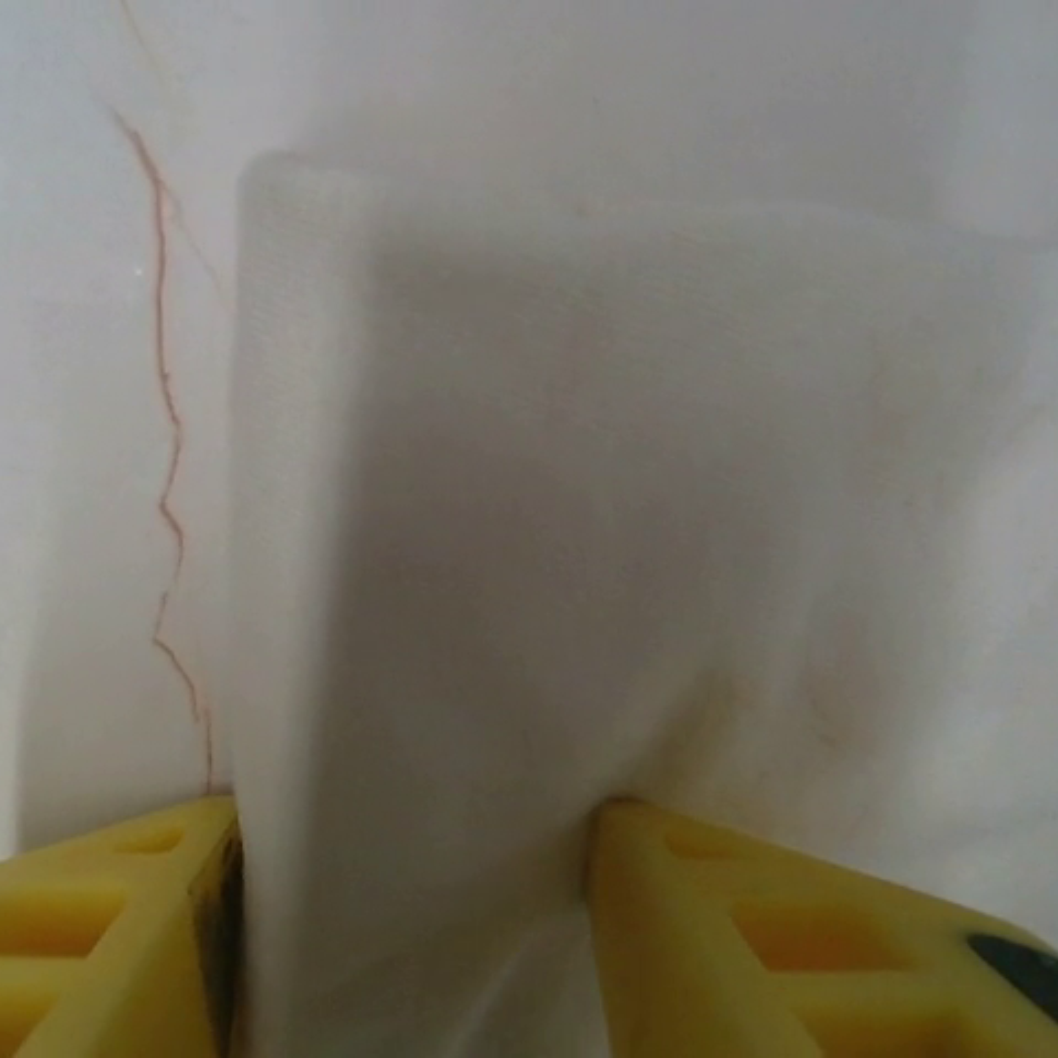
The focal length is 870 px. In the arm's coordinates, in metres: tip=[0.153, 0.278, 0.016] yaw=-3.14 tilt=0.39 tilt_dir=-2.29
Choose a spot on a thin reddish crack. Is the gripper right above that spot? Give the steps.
Thin reddish crack: at (162, 309)
Where the gripper would land: (422, 838)
Gap right in the image ~ -0.026 m
Gap up in the image ~ 0.055 m
Image right, in the arm's axes = (cos(yaw), sin(yaw)) = (cos(-3.14), sin(-3.14)) = (-1.000, -0.002)
Image up, in the arm's axes = (-sin(yaw), cos(yaw)) = (0.002, -1.000)
Move = gap right * image right + gap up * image up = -0.026 * (-1.000, -0.002) + 0.055 * (0.002, -1.000) = (0.026, -0.055) m
Target = tip + move = (0.153, 0.278) + (0.026, -0.055) = (0.179, 0.223) m
Length of the move = sqrt(0.026**2 + (-0.055)**2) = 0.061 m
Lined up (within 0.02 m)? 0.061 >= 0.02, so no
